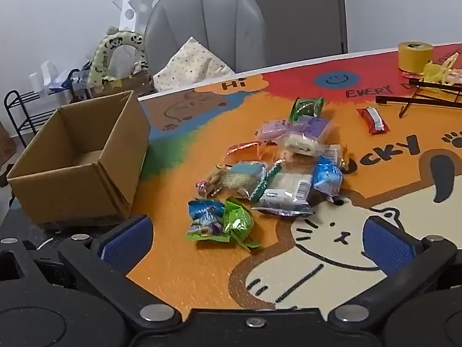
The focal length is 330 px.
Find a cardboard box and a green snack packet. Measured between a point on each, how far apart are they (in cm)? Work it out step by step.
Cardboard box: at (77, 174), depth ≈ 34.4 cm
Green snack packet: at (306, 106), depth ≈ 52.5 cm
Offset in the image plane ≈ 30.2 cm
Depth offset = 52.5 − 34.4 = 18.1 cm
Distance = √(offset in the image plane² + depth offset²) = √(30.2² + 18.1²) = 35.2 cm
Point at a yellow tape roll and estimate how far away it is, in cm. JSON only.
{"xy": [414, 54], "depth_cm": 61.9}
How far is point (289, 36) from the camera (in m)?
2.161
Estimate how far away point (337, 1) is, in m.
2.058
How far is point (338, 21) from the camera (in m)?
2.135
